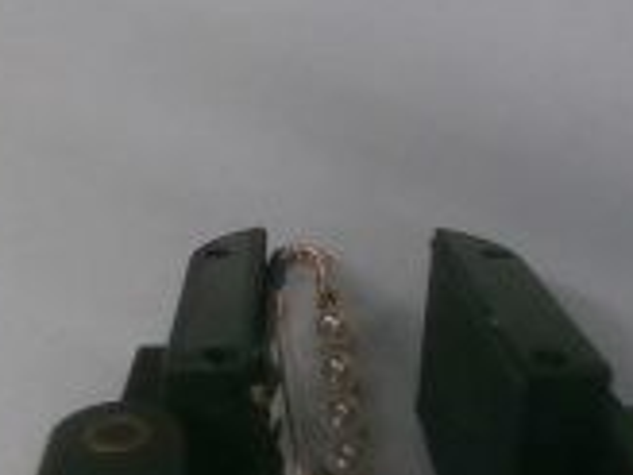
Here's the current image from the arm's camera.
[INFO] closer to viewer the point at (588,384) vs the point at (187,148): The point at (588,384)
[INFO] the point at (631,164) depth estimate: 5.1 inches
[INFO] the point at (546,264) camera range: 4.9 inches
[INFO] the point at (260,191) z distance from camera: 5.3 inches
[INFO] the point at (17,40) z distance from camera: 6.0 inches
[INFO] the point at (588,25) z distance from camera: 5.5 inches
